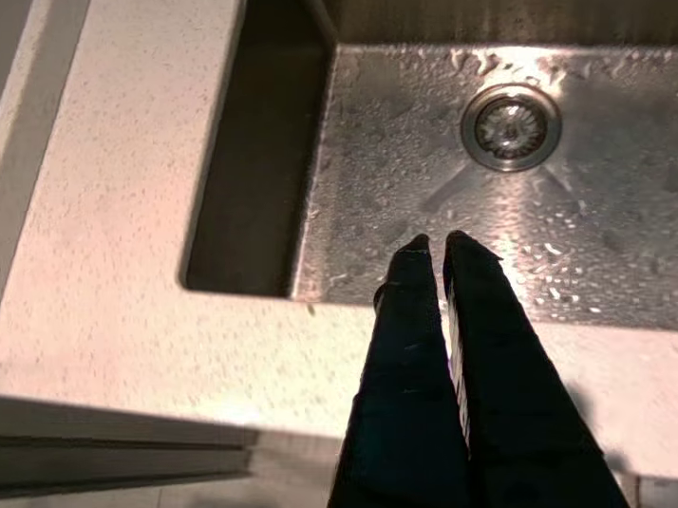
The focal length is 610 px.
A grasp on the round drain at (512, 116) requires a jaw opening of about 11.3cm.
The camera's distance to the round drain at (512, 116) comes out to 70.5cm.
